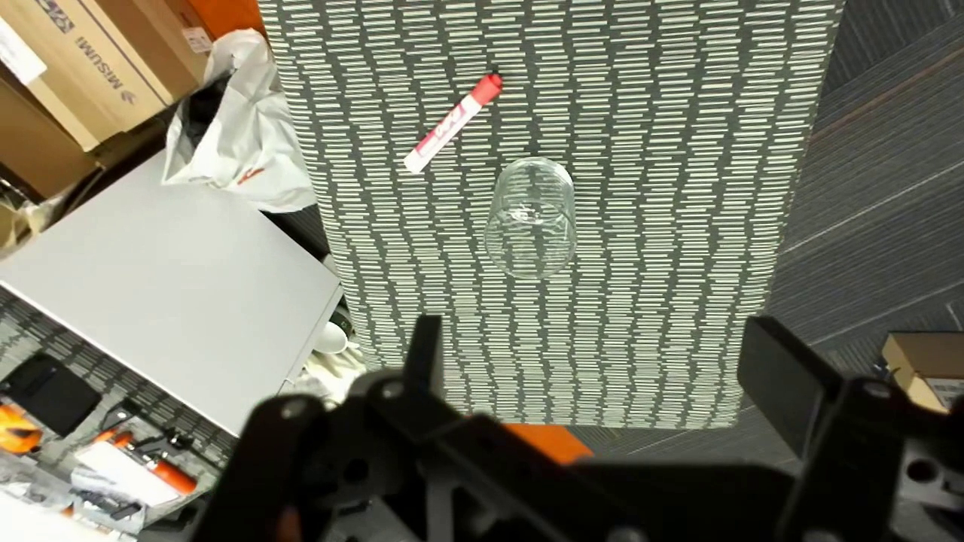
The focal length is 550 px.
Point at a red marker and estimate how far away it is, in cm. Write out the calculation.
Location: (486, 89)
Edge pixels: (407, 168), (499, 76)
Apparent size = sqrt((499 - 407)^2 + (168 - 76)^2) = 130 px
Real size ≈ 12.0 cm
Distance from the camera = focal length * real size / apparent size = 550 * 12.0 / 130 = 50.8 cm
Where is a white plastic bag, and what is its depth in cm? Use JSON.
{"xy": [245, 160], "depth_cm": 93.2}
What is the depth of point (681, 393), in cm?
69.4
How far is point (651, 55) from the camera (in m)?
0.462
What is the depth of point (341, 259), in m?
0.612
